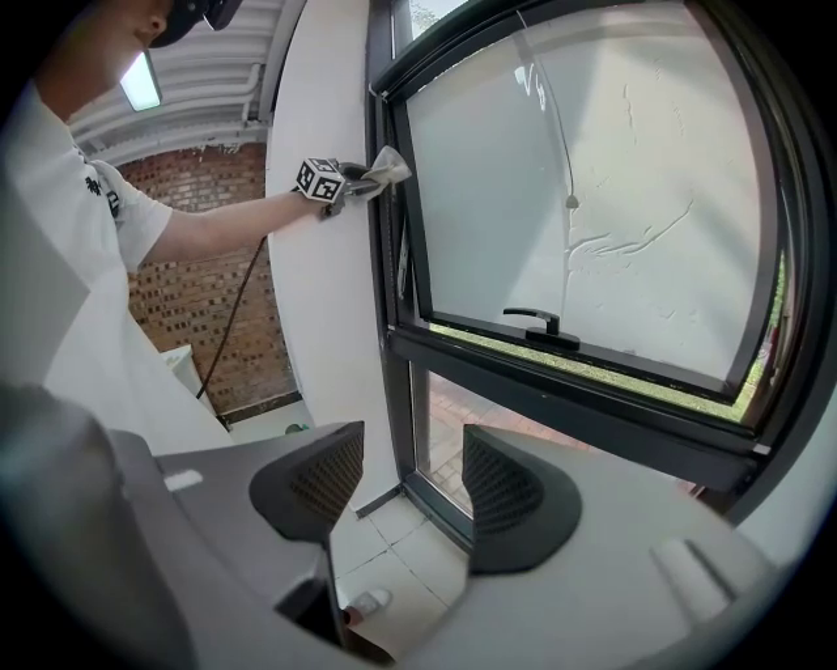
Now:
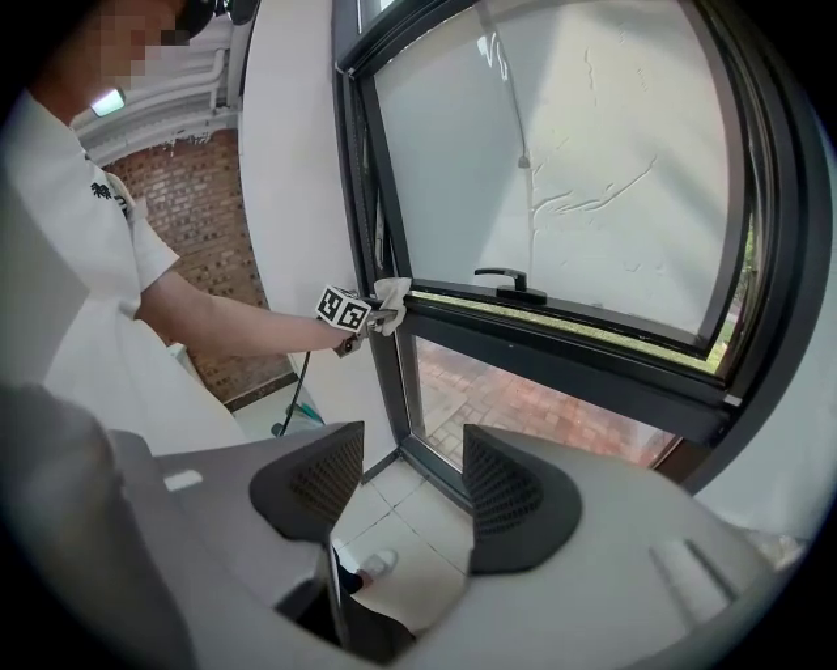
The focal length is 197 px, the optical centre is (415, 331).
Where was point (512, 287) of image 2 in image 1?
[543, 330]
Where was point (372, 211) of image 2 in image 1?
[397, 239]
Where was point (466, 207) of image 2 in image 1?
[497, 242]
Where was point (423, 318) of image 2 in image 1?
[444, 357]
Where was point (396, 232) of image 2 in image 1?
[420, 262]
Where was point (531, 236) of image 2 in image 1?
[565, 277]
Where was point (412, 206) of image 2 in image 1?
[439, 237]
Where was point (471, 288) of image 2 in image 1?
[497, 327]
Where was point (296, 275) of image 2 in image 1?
[313, 298]
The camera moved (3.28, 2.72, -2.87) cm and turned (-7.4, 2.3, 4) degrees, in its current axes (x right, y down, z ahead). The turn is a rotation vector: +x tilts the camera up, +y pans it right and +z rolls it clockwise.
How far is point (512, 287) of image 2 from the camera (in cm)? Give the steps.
In image 1: (543, 330)
Lens distortion: too large to triangulate
Depth ≈ 39.4 cm
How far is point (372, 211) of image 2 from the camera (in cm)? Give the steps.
In image 1: (397, 239)
Lens distortion: too large to triangulate
Depth ≈ 49.9 cm
